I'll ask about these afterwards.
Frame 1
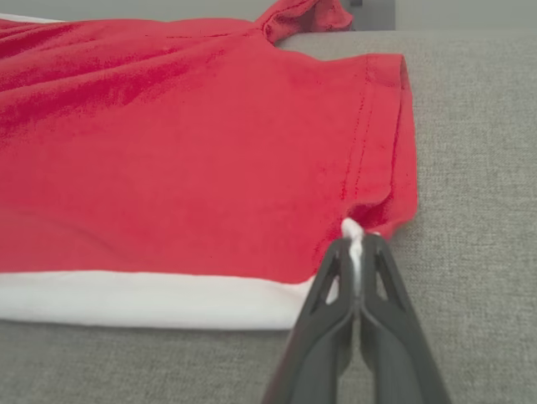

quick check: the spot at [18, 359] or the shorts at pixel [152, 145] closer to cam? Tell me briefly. Going with the spot at [18, 359].
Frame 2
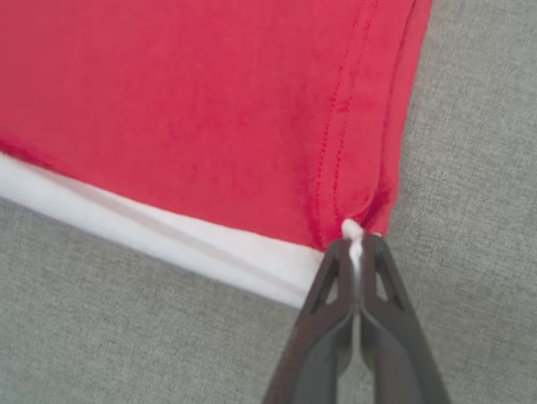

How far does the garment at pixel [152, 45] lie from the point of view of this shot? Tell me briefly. Maybe 17.3 centimetres.
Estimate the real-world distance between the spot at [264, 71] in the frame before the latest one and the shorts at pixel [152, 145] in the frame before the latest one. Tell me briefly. approx 6.3 centimetres
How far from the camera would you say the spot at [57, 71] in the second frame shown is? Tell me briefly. 18.0 centimetres from the camera.
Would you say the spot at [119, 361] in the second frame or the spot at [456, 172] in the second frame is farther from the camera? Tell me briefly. That would be the spot at [119, 361] in the second frame.
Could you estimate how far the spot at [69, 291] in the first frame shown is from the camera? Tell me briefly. Looks like 15.8 centimetres.
